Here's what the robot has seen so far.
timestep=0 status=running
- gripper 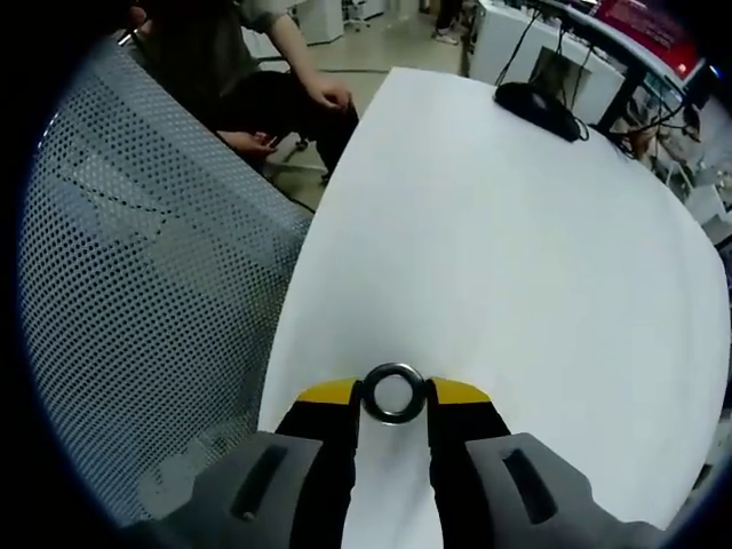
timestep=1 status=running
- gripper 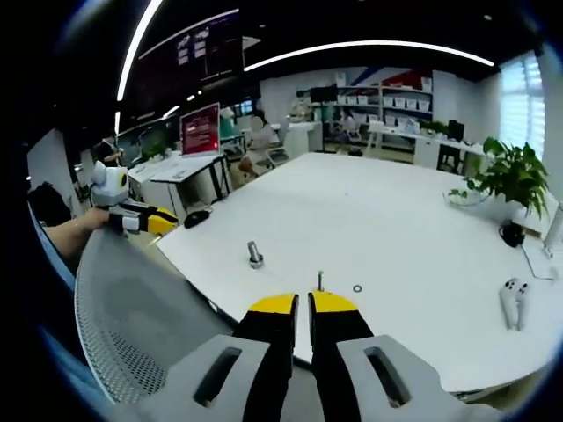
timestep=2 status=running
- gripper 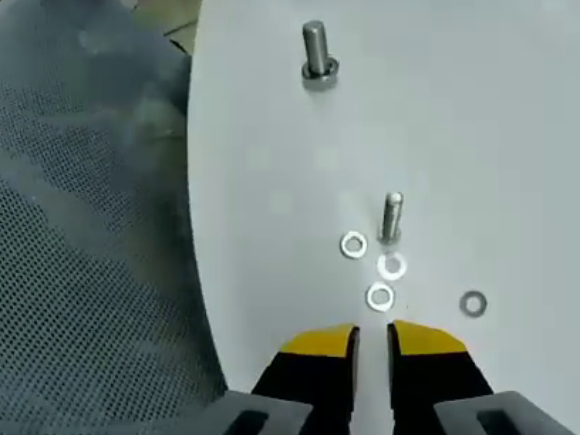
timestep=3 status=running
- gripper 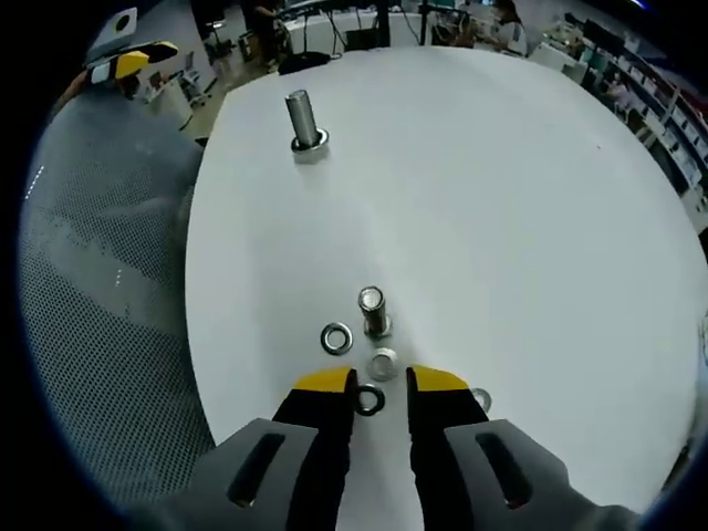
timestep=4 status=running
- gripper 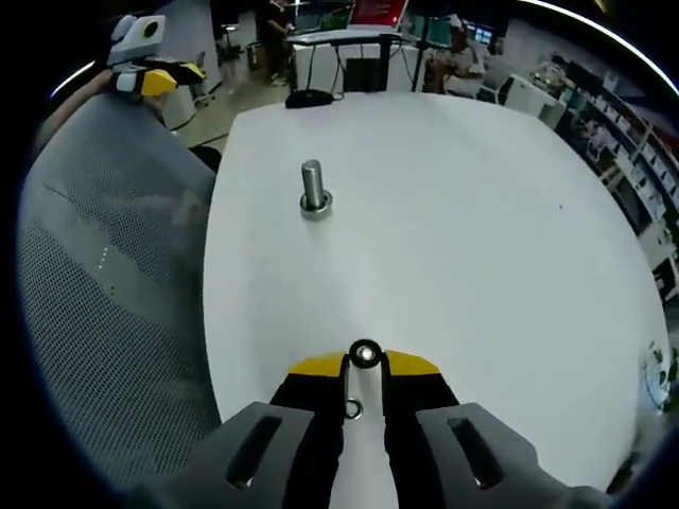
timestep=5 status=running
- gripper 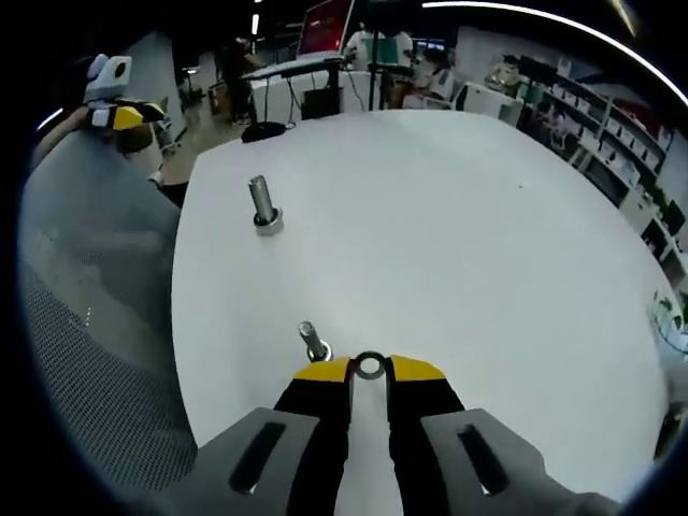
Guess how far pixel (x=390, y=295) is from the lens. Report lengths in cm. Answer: From where the picture was taken, pixel (x=390, y=295) is about 21.4cm away.
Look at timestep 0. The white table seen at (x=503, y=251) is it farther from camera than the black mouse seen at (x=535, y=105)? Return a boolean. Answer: false
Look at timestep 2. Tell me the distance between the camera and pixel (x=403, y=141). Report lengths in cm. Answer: The photo places pixel (x=403, y=141) at a depth of 22.8cm.
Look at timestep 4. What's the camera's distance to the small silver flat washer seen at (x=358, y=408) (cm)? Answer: The depth of the small silver flat washer seen at (x=358, y=408) is 16.0cm.
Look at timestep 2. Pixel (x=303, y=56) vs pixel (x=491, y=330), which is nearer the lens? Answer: Measured from the camera, the closer of pixel (x=303, y=56) and pixel (x=491, y=330) is pixel (x=491, y=330).
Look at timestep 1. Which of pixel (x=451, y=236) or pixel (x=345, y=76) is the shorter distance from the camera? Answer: Comparing how far pixel (x=451, y=236) and pixel (x=345, y=76) are from the camera, the nearer is pixel (x=451, y=236).
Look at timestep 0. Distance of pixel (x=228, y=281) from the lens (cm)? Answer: The z-distance from the camera to pixel (x=228, y=281) is 12.8cm.
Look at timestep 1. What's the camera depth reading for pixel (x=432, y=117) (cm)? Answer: The estimated depth of pixel (x=432, y=117) from the camera is 349.7cm.
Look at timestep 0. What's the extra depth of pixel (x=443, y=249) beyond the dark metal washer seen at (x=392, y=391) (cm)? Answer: The difference in camera distance, pixel (x=443, y=249) minus the dark metal washer seen at (x=392, y=391), is 2.6cm.
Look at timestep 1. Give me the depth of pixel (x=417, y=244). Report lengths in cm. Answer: Pixel (x=417, y=244) has a depth from the camera of 43.1cm.
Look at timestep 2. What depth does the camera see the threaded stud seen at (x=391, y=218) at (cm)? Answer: In camera coordinates, the threaded stud seen at (x=391, y=218) has a depth of 16.2cm.
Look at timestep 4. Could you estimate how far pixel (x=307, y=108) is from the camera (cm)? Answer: Along the camera's viewing axis, pixel (x=307, y=108) is 43.6cm out.
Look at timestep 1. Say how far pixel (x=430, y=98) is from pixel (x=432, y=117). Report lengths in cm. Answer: The distance separating pixel (x=430, y=98) and pixel (x=432, y=117) is roughly 56.9cm.
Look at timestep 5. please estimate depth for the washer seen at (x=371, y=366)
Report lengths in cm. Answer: Along the camera's viewing axis, the washer seen at (x=371, y=366) is 17.0cm out.
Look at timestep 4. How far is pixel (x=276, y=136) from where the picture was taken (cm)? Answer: The depth of pixel (x=276, y=136) is 36.8cm.
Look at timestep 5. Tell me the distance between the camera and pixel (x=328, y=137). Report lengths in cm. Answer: Relative to the camera, pixel (x=328, y=137) sits at a depth of 46.0cm.
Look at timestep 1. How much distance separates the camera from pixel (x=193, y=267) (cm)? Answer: Seen from the camera, pixel (x=193, y=267) lies at a depth of 44.8cm.
